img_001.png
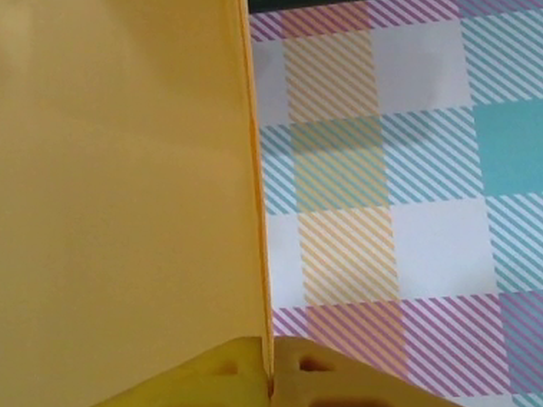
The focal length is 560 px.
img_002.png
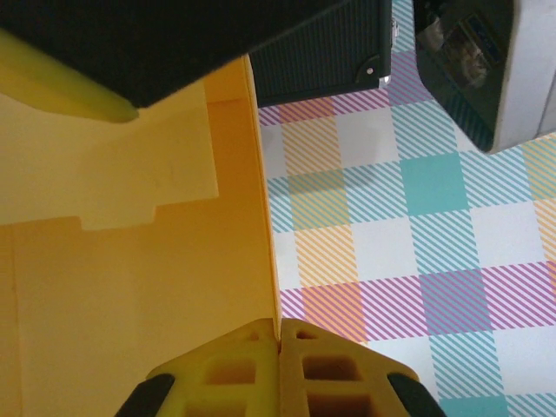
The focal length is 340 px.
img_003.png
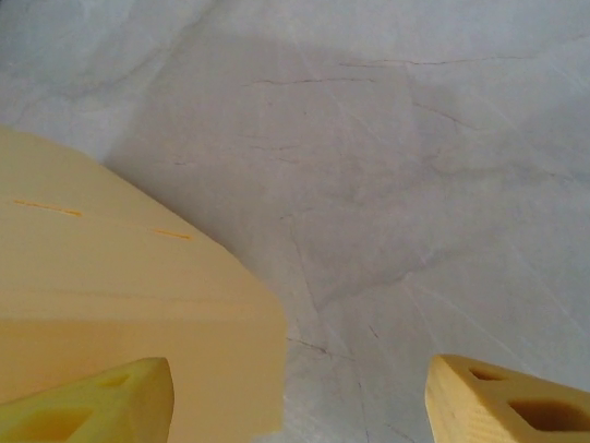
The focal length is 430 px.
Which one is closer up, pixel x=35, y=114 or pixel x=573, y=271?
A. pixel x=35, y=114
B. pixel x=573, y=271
B

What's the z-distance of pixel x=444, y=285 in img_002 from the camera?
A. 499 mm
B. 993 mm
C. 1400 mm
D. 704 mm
A

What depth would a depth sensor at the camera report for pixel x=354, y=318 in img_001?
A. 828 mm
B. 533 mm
B

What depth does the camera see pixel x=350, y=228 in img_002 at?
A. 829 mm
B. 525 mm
B

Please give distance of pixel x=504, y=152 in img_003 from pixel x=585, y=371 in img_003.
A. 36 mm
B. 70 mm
B

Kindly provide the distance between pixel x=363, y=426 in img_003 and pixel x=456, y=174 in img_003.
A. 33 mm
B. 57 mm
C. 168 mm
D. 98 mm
D

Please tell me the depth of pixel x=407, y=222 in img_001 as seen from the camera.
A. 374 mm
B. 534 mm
B

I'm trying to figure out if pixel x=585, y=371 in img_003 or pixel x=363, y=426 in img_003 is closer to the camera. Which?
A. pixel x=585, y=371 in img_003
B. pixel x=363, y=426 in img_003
A

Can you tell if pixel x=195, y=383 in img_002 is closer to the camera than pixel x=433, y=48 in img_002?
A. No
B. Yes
B

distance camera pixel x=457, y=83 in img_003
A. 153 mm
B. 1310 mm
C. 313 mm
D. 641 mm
A

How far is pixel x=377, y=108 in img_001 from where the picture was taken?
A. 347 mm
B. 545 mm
B

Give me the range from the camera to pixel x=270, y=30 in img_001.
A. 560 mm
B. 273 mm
A

